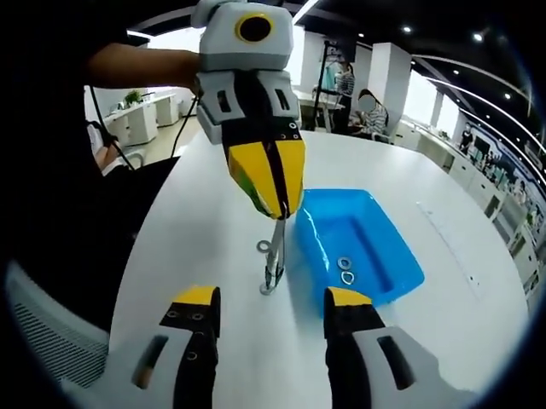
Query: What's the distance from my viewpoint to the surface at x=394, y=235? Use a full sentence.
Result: The distance between the lens and the surface at x=394, y=235 is 194 millimetres.
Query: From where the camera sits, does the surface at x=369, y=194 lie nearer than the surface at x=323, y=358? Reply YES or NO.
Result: NO
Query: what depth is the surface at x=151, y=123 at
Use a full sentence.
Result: The range from the camera to the surface at x=151, y=123 is 2453 millimetres.
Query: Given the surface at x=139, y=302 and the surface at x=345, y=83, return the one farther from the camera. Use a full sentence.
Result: From the camera's viewpoint, the farther of the surface at x=139, y=302 and the surface at x=345, y=83 is the surface at x=345, y=83.
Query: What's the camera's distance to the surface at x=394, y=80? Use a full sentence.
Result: The surface at x=394, y=80 sits 2507 millimetres from the camera.
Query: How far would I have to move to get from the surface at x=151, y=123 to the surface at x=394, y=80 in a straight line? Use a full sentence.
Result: Between the surface at x=151, y=123 and the surface at x=394, y=80, the distance is 5015 millimetres.
